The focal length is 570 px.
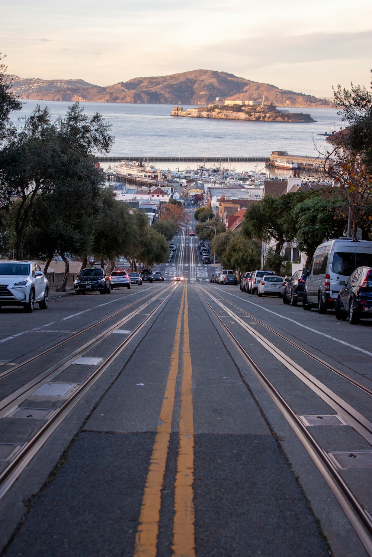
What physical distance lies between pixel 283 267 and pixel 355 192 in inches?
1264

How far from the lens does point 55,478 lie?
435 centimetres

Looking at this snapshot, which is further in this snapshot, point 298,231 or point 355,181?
point 298,231

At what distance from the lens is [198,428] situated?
5684 mm

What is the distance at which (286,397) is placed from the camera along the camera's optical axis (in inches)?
277

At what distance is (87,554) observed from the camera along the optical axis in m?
3.32

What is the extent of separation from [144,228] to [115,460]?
6371 cm

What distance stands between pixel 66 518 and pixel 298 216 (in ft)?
113

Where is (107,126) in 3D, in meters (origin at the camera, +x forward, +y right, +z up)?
(29.70, -4.05, 7.89)

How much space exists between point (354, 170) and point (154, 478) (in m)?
21.0

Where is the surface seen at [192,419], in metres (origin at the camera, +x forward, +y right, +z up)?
(5.97, 0.07, -1.47)

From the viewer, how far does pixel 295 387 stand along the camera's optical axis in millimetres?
7629

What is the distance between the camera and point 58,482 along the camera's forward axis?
14.0 ft

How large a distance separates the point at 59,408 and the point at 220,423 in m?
1.72

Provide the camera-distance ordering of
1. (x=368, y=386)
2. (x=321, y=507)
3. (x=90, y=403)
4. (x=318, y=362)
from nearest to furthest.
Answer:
1. (x=321, y=507)
2. (x=90, y=403)
3. (x=368, y=386)
4. (x=318, y=362)

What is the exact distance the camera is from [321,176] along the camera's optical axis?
26297mm

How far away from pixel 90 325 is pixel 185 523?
1076cm

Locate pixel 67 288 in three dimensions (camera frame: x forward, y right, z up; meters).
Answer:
(43.44, -8.95, -0.74)

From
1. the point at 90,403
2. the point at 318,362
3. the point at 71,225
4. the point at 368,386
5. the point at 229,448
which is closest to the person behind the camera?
the point at 229,448

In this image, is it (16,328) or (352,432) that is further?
(16,328)

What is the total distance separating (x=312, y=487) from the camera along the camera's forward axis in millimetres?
4309

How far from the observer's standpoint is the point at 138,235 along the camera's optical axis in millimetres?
63594

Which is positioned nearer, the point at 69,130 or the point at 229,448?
the point at 229,448
